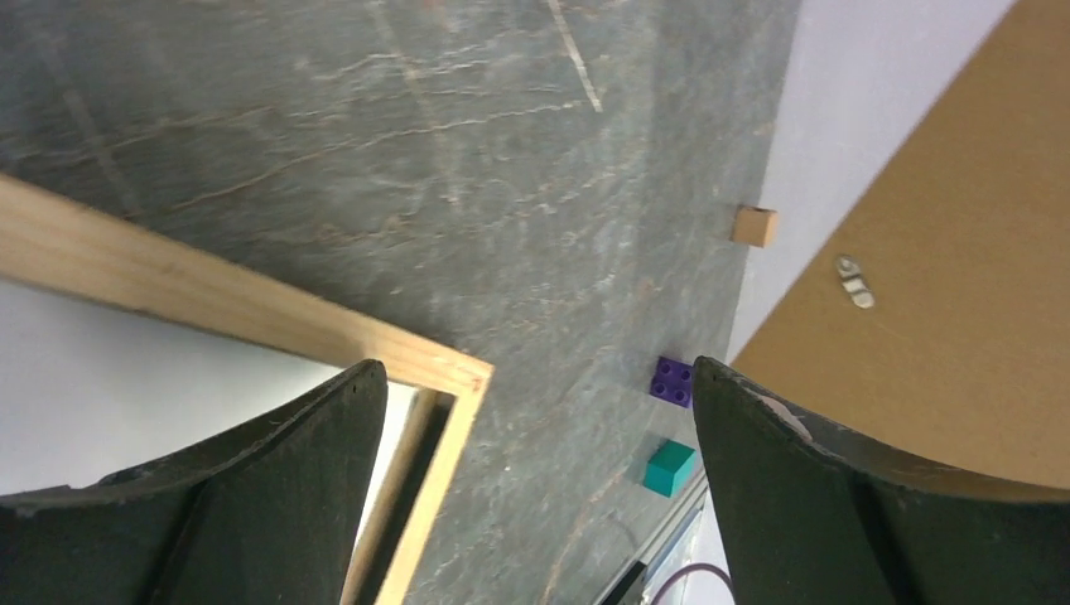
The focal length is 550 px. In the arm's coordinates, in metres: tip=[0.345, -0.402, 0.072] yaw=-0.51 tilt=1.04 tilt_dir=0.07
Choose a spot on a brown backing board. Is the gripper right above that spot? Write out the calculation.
Brown backing board: at (76, 252)
Spot straight below the gripper: (427, 335)
Error right in the image ≈ -0.080 m
Error up in the image ≈ 0.048 m
Image right, in the arm's axes = (cos(yaw), sin(yaw)) = (cos(-0.51), sin(-0.51)) = (0.873, -0.488)
Image up, in the arm's axes = (-sin(yaw), cos(yaw)) = (0.488, 0.873)
Move = error right · image right + error up · image up = -0.080 · (0.873, -0.488) + 0.048 · (0.488, 0.873) = (-0.046, 0.081) m
Goal = tip + move = (0.345, -0.402) + (-0.046, 0.081) = (0.299, -0.321) m
Distance to move = √((-0.046)² + 0.081²) = 0.093 m
Lined up (within 0.02 m)? 0.093 ≥ 0.02, so no
